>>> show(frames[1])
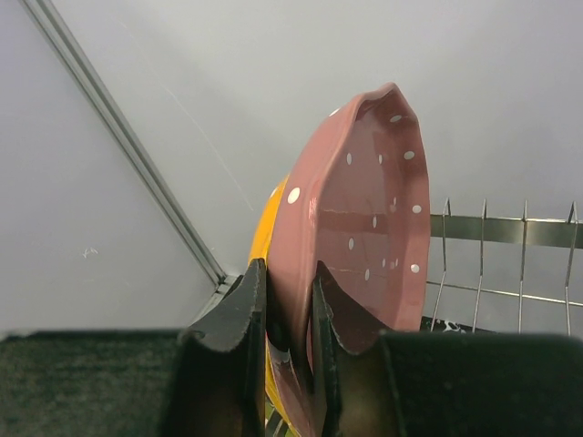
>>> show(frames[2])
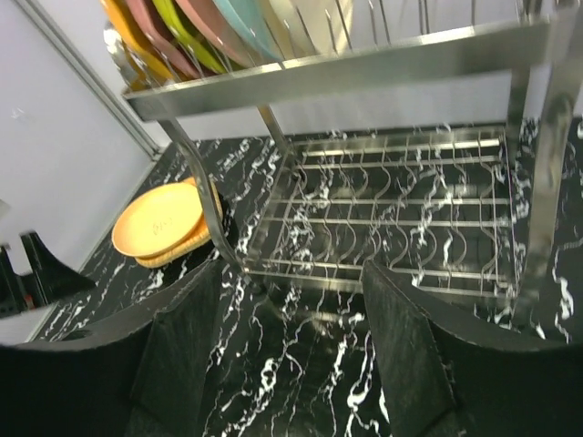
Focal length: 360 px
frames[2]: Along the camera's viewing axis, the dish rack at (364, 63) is 238 millimeters out.
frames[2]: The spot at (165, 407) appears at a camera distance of 84 millimeters.
